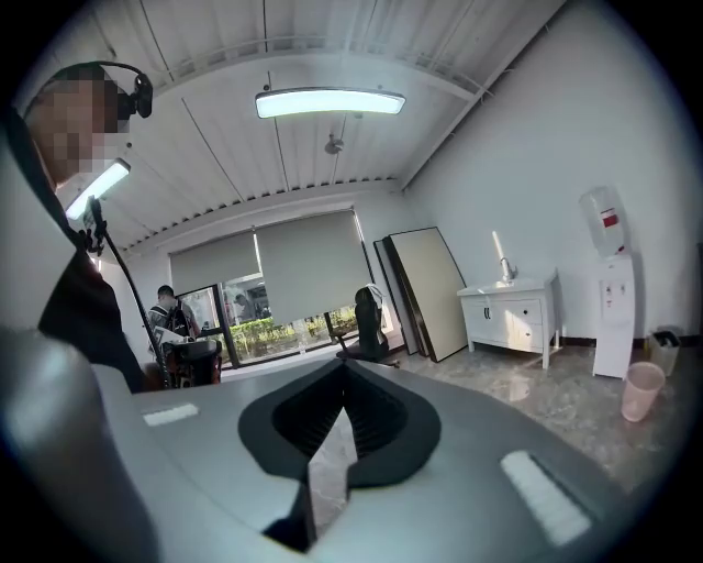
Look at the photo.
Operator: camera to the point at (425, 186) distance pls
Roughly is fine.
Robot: around 8 feet
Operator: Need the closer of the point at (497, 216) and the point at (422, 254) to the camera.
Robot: the point at (497, 216)
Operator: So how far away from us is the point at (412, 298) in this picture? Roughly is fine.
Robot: around 7 feet
